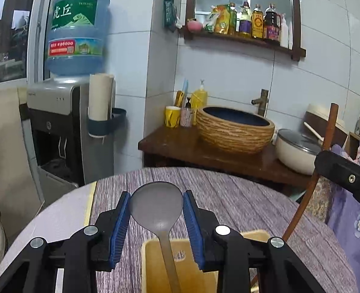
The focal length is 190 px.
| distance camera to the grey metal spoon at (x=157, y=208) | 111 mm |
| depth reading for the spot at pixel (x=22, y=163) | 640 mm |
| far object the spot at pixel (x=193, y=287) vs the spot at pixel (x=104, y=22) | The spot at pixel (x=104, y=22) |
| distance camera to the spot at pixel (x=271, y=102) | 986 mm |
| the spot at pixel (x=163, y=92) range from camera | 960 mm |
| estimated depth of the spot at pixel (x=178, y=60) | 1046 mm |
